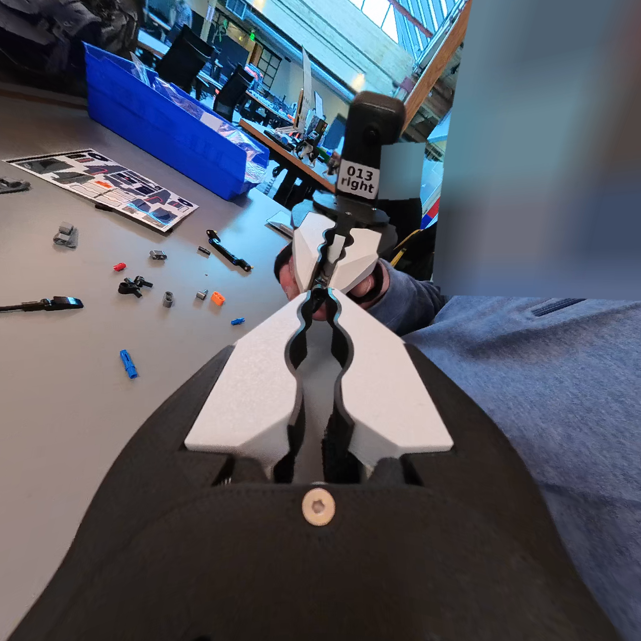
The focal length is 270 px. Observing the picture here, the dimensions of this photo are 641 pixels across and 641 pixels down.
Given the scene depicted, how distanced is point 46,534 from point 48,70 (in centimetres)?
69.2

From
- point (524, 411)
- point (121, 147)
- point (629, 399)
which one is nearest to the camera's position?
point (629, 399)

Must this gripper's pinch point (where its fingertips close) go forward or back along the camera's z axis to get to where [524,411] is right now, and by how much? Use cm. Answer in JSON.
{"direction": "forward", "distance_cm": 2.0}

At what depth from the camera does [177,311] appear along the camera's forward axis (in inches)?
10.41

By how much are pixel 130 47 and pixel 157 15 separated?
21.088 feet

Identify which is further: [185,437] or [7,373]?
[7,373]

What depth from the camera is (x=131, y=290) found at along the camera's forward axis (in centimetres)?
24.6

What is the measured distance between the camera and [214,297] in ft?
0.985

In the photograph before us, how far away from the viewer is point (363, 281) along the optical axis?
25.8 centimetres

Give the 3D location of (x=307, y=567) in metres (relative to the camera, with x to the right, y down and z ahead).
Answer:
(-0.002, 0.039, 0.042)

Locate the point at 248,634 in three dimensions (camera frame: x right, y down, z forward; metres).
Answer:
(-0.010, 0.043, 0.036)

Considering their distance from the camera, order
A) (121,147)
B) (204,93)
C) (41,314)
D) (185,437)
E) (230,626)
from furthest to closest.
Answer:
1. (204,93)
2. (121,147)
3. (41,314)
4. (185,437)
5. (230,626)

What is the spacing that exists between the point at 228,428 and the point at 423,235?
75.42 inches

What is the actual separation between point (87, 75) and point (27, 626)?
687 millimetres

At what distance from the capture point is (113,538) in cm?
4.9

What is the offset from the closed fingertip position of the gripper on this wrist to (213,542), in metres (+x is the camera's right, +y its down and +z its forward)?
(-0.018, 0.052, -0.107)

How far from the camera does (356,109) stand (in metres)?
0.208

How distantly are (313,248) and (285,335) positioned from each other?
9.2cm

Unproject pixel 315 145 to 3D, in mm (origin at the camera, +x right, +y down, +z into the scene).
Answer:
(-32, -1090, 1674)

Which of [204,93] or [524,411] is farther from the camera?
[204,93]

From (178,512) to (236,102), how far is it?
3804mm

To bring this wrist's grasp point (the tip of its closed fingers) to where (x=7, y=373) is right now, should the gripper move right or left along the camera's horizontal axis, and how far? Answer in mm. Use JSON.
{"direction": "left", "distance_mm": 183}

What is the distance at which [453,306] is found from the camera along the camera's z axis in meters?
0.305

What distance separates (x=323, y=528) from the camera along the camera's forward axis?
0.047 m

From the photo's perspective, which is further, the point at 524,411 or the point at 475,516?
the point at 524,411

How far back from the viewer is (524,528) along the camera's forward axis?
50 mm

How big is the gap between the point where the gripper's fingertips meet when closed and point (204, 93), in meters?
3.916
